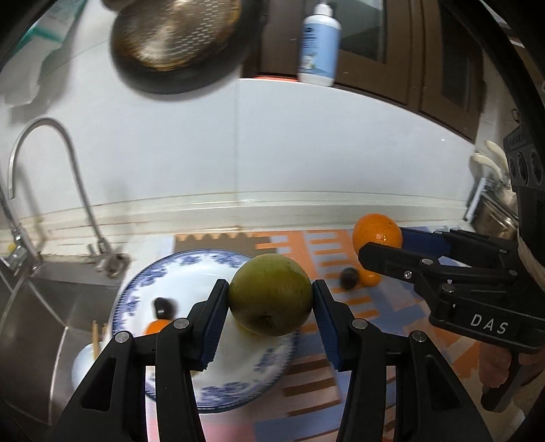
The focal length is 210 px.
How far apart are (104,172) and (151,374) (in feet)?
1.061

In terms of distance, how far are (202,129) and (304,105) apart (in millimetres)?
157

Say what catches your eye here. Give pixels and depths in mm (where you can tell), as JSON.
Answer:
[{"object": "blue-and-white plate", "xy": [191, 264], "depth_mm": 275}, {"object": "small orange fruit", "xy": [157, 327]}, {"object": "green round fruit", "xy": [270, 294], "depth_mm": 100}, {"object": "sink", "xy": [41, 306]}, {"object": "dark fruit", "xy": [349, 278], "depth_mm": 253}, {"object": "pan", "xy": [177, 44]}]

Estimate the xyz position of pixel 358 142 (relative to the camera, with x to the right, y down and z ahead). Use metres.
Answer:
(0.153, -0.154, 0.318)

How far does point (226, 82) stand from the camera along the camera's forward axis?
0.235m

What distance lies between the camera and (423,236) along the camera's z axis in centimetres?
13.3

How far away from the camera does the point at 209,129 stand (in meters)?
0.273

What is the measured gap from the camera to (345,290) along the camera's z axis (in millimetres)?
263

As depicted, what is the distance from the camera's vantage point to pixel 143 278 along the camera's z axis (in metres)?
0.240

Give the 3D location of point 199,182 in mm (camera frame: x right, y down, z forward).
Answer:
(-114, -79, 322)

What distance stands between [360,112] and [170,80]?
0.293m

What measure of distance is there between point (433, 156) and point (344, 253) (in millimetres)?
329

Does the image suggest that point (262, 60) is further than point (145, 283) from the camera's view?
Yes

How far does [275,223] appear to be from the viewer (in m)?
0.374

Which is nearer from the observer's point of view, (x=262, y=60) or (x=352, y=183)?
(x=262, y=60)

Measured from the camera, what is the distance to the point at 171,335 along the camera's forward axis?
68 mm

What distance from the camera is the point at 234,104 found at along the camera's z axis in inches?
10.13

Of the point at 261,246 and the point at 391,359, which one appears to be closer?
the point at 391,359
